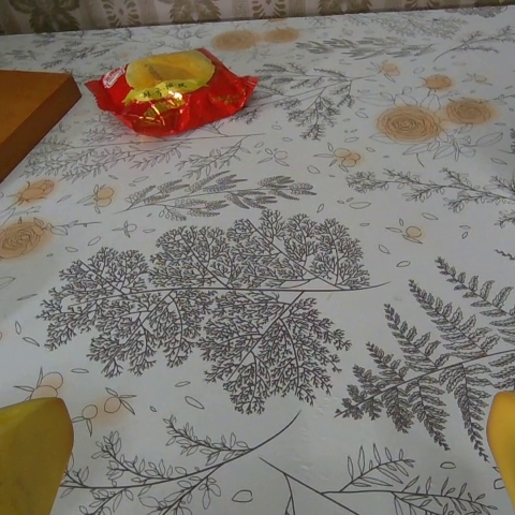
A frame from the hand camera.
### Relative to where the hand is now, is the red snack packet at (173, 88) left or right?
The answer is left.

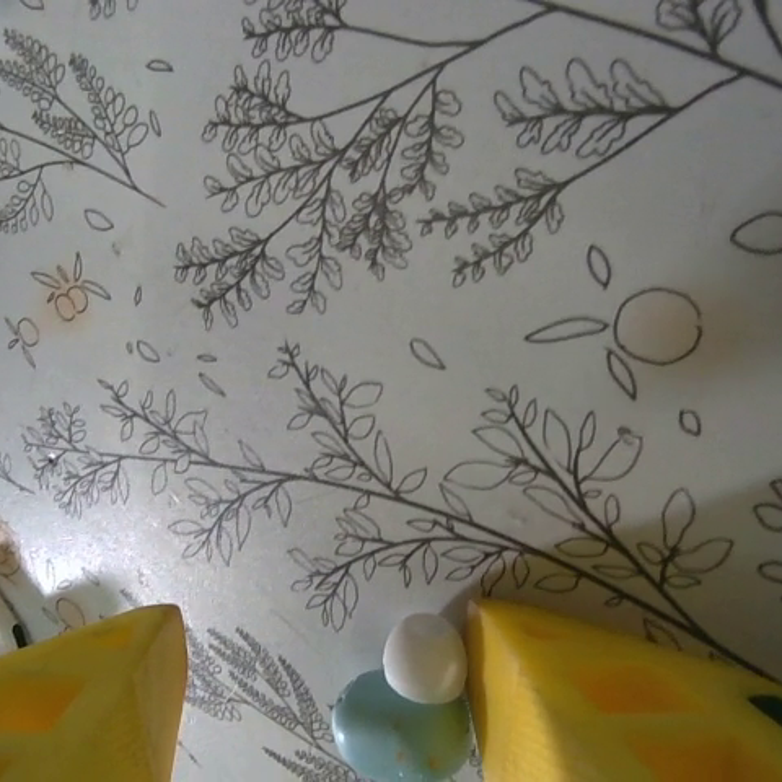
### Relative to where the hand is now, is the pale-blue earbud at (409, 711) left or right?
The answer is right.

